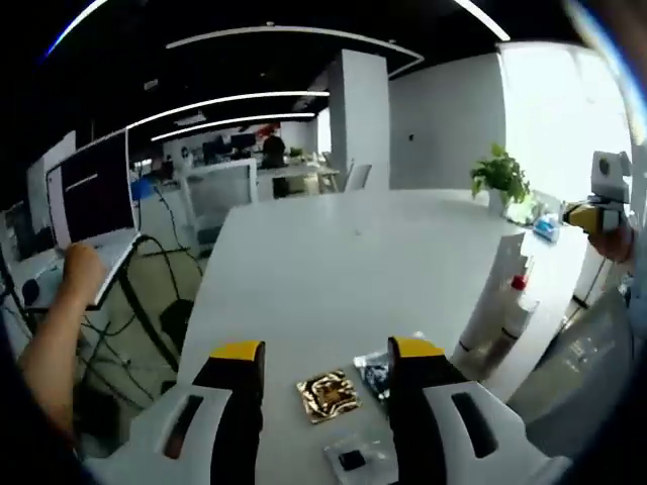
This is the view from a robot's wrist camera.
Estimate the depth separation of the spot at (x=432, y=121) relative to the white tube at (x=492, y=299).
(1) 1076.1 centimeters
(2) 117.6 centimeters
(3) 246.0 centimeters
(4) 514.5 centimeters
(3) 246.0 centimeters
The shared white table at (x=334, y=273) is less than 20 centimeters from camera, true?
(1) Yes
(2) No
(2) No
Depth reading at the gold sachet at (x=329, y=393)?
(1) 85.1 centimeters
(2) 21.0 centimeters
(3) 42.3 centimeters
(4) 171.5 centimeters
(2) 21.0 centimeters
